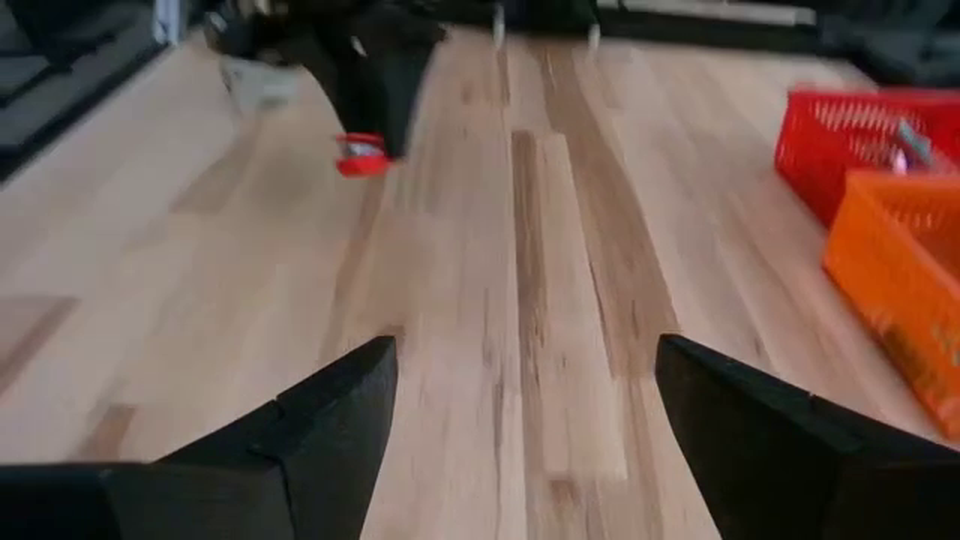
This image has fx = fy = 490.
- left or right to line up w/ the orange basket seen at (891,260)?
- Pretty sure it's right.
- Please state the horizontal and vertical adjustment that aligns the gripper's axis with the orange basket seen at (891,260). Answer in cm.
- Move the gripper 19.9 centimeters to the right and 2.8 centimeters down.
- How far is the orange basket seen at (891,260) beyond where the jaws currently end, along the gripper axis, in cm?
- Looks like 14.2 centimeters.
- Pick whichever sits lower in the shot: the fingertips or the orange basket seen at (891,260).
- The fingertips are lower in the shot.
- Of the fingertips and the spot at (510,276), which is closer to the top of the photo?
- The spot at (510,276) is closer to the top edge than the fingertips.
